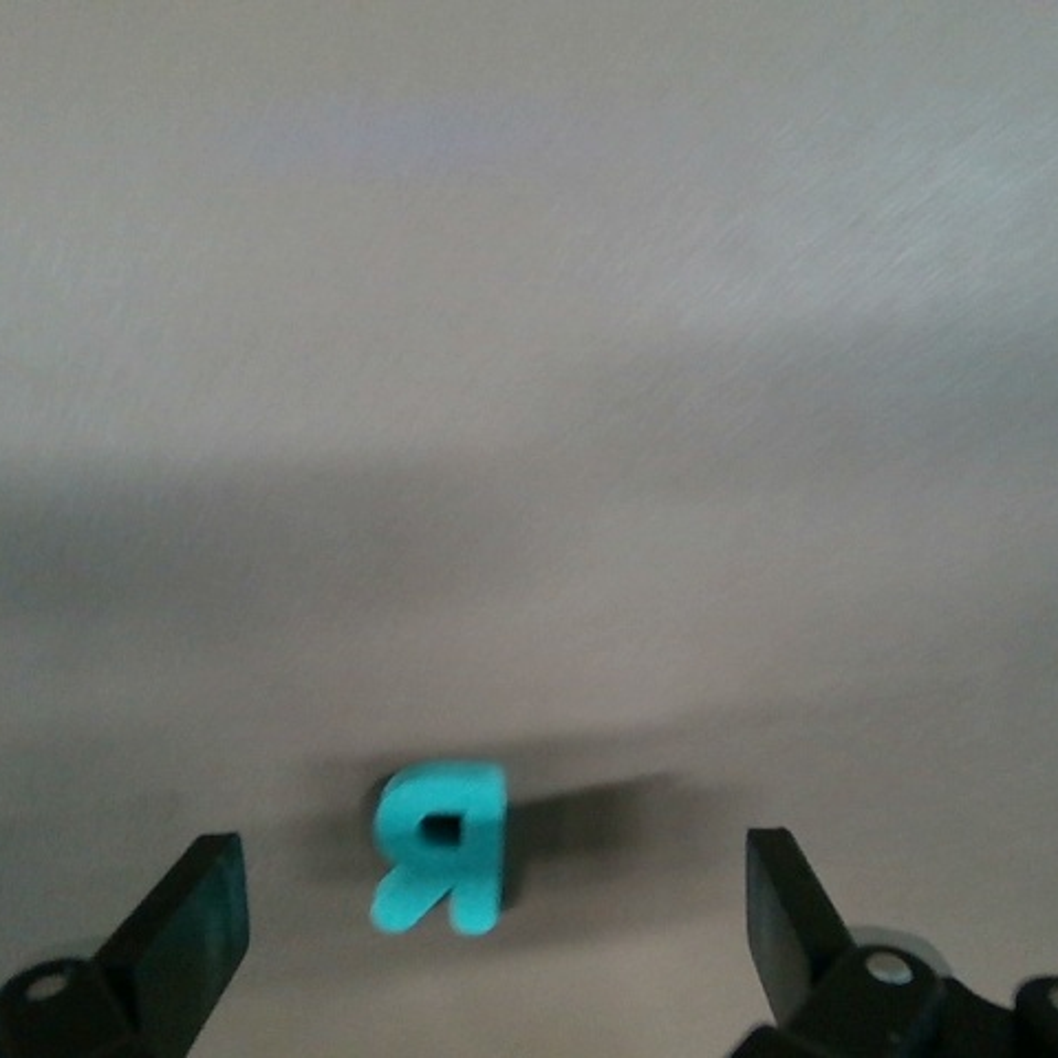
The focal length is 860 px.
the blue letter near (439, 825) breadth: 25 mm
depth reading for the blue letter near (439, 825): 173 mm
